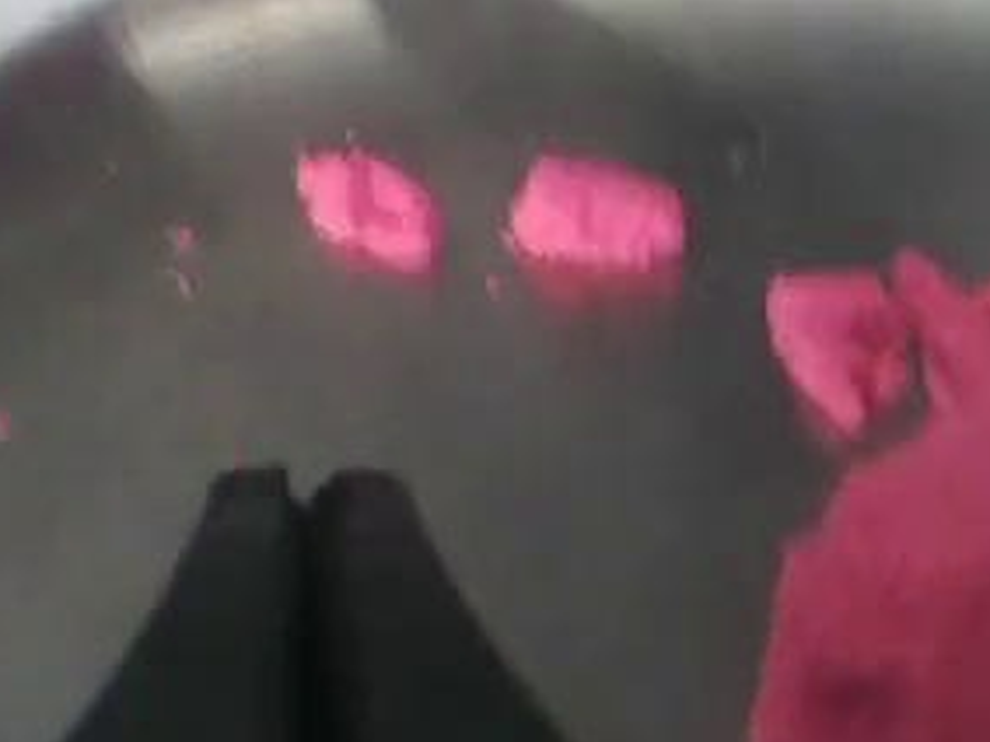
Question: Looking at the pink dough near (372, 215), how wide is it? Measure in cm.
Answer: Side to side, the width of the pink dough near (372, 215) is about 1.0 centimetres.

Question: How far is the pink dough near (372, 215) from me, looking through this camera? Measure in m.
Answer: In this image, the depth of the pink dough near (372, 215) is roughly 0.165 metres.

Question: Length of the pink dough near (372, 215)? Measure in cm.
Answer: The maximum extent of the pink dough near (372, 215) is roughly 1.5 centimetres.

